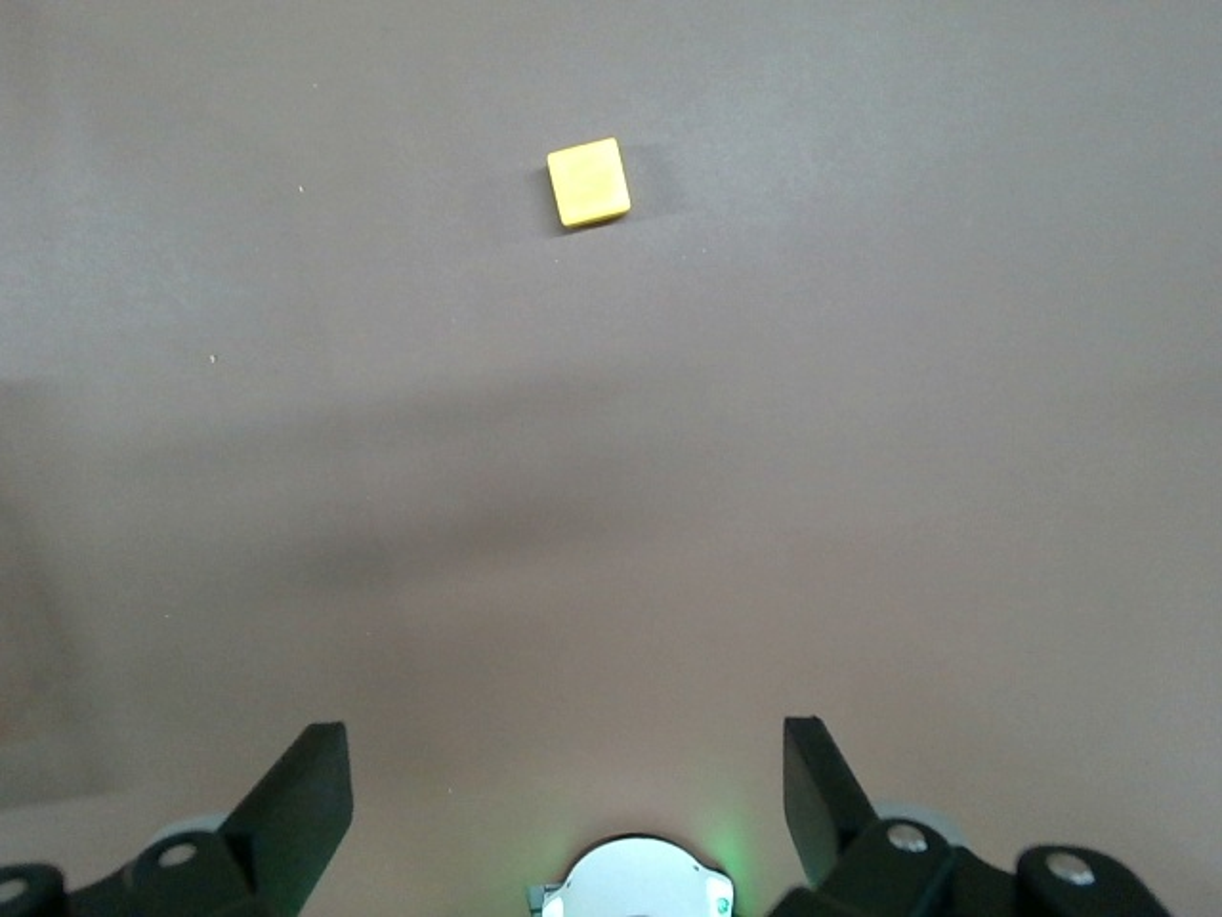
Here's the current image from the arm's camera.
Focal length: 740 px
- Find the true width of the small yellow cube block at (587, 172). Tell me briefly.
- roughly 1.9 in
